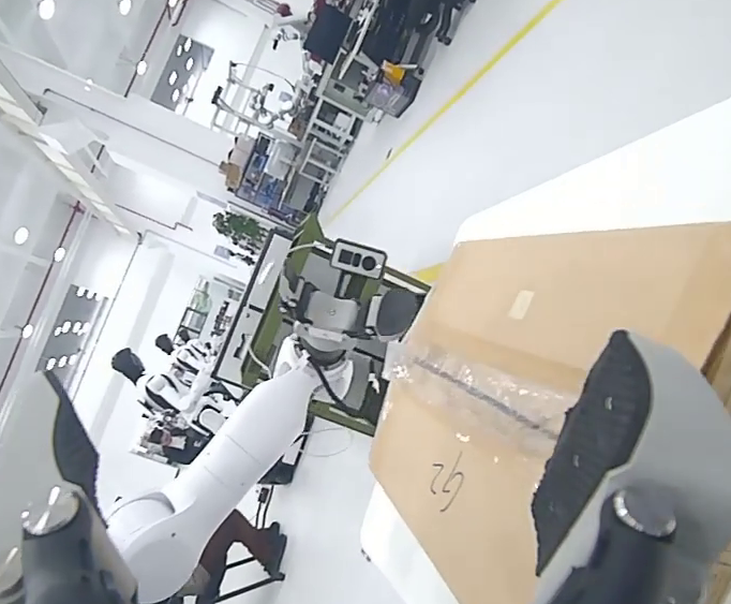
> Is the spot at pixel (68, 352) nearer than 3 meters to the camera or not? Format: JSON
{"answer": false}
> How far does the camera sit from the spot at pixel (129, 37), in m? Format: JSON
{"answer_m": 6.135}
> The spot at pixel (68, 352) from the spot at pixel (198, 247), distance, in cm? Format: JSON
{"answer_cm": 213.4}
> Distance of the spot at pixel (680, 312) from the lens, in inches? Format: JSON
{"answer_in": 9.2}
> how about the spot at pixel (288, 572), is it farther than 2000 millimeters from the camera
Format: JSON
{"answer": true}
